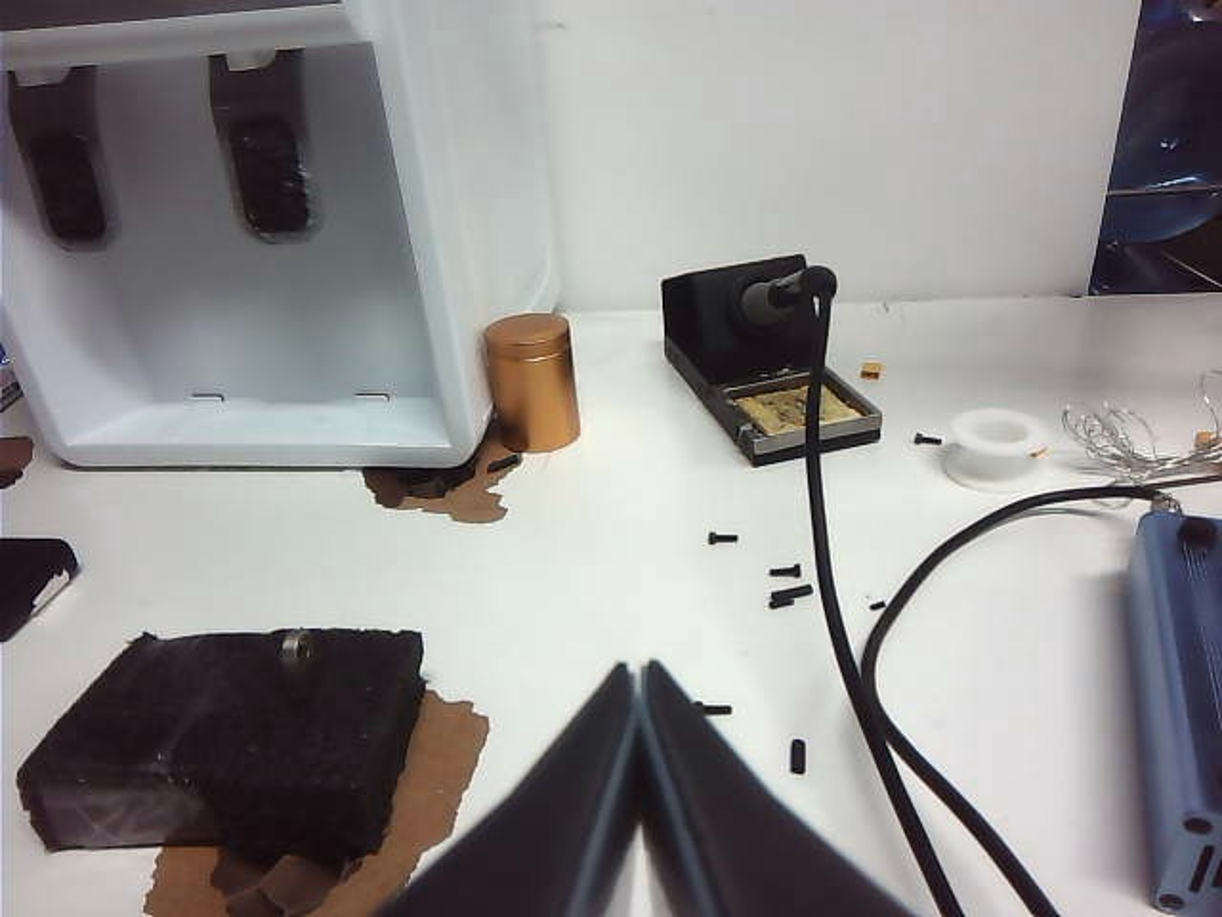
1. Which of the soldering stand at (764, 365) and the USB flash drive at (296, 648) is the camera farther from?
That's the soldering stand.
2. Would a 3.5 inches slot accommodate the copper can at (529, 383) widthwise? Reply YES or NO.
YES
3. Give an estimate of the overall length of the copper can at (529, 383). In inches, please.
Roughly 3.0 inches.
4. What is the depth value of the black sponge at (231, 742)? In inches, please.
That's 10.7 inches.
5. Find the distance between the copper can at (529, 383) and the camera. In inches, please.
Maybe 18.0 inches.
